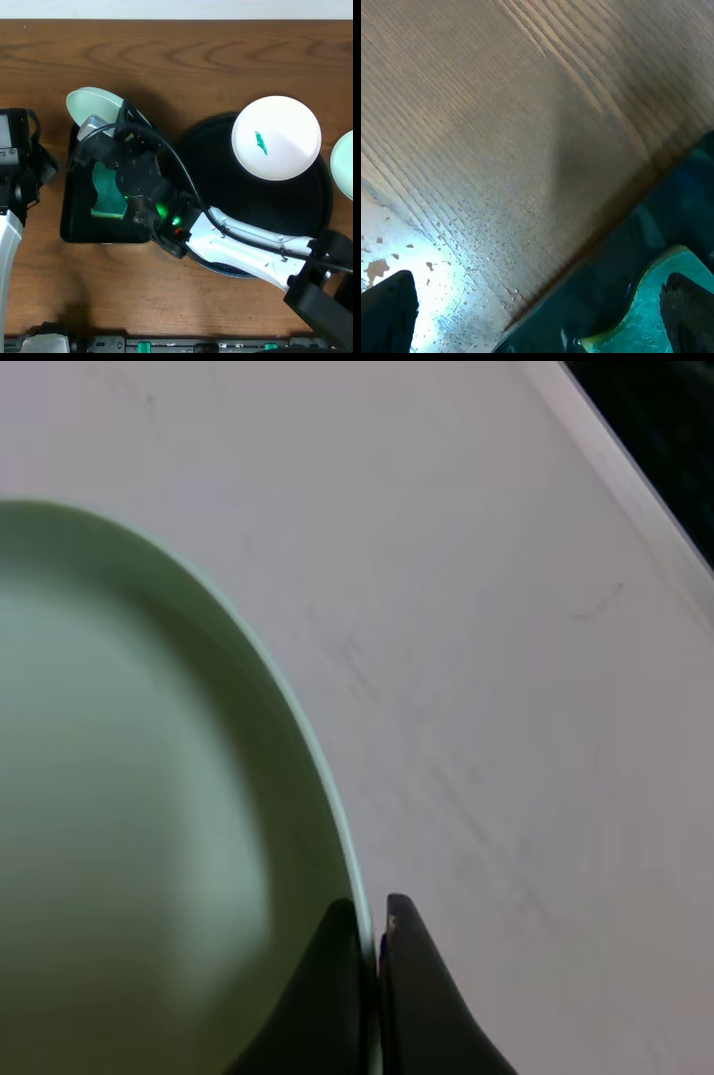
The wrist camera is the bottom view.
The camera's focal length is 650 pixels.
For the fingers to line up with the mint-green plate located at (28, 798), the hand should shift 7 cm to the left.
For the fingertips to be even with the mint-green plate located at (28, 798), the arm must advance 5 cm.
